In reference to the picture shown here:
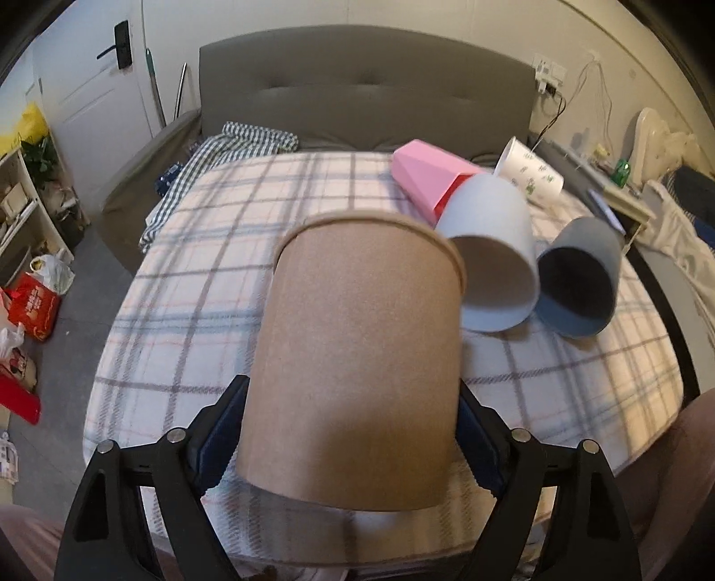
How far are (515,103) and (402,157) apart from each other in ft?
2.77

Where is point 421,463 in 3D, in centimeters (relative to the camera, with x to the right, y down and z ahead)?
(2.1, 4.4, 6.6)

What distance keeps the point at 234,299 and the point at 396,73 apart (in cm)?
85.3

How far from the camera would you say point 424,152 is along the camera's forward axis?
21.1cm

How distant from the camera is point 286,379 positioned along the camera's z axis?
0.07 metres

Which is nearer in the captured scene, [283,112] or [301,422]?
[301,422]

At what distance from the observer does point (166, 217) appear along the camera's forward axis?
0.53m

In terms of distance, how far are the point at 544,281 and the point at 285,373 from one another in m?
0.20

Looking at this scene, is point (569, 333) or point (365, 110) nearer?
point (569, 333)

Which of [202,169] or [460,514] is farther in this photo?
[202,169]

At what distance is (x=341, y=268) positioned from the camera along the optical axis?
0.270 feet

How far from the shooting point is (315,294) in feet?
0.27

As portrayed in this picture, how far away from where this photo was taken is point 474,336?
161mm

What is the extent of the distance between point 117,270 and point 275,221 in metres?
1.15

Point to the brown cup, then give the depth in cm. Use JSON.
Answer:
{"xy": [358, 358], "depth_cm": 7.2}

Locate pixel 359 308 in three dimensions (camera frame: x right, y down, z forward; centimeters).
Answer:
(0.4, 0.1, 7.7)

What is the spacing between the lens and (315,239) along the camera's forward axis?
9.0cm

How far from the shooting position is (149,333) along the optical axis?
0.15 m
